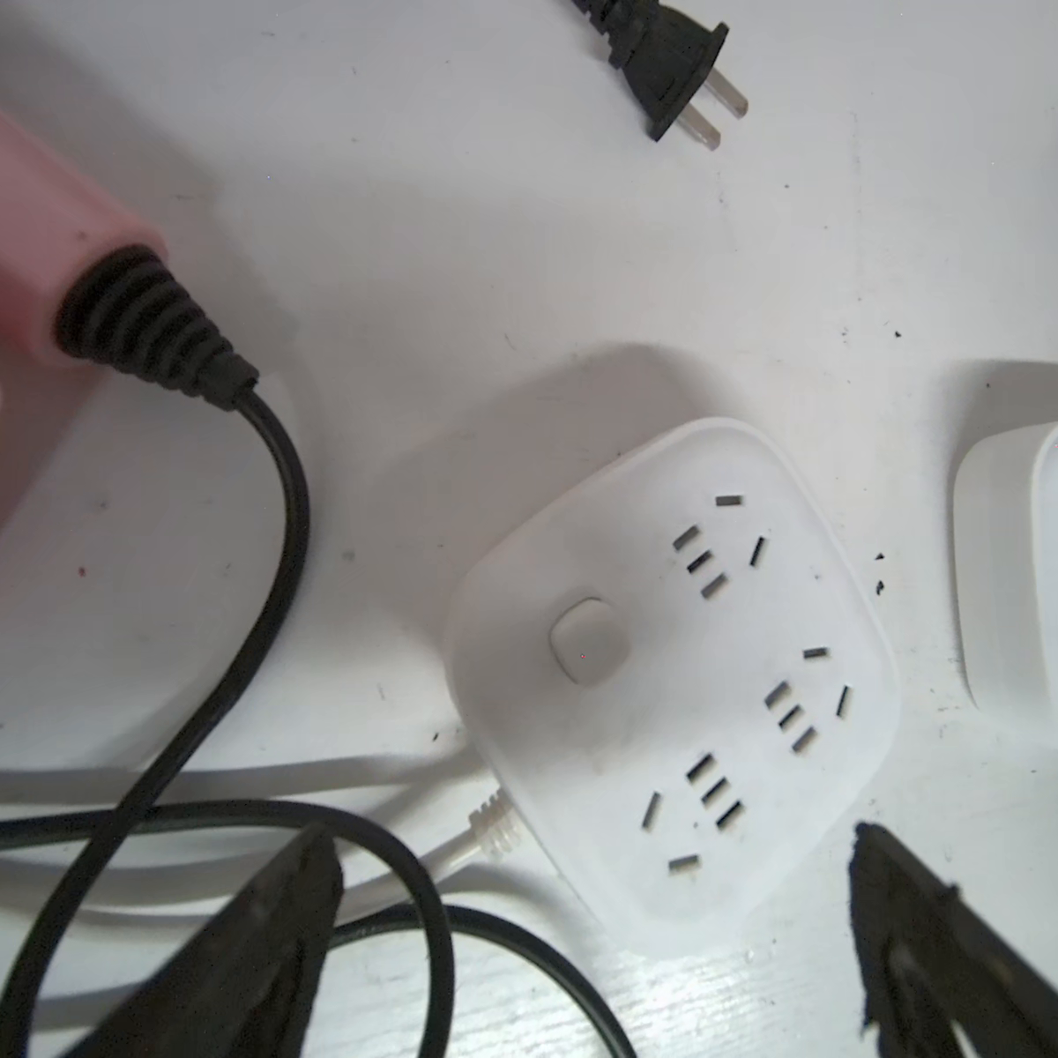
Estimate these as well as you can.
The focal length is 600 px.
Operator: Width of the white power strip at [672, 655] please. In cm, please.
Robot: 9.6 centimeters
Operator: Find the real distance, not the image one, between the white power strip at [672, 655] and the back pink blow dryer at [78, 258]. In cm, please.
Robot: 13.5 centimeters
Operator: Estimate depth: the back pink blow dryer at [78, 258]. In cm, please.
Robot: 10.6 centimeters
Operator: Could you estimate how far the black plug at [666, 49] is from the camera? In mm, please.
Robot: 159 millimeters
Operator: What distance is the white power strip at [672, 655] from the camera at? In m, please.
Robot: 0.135 meters
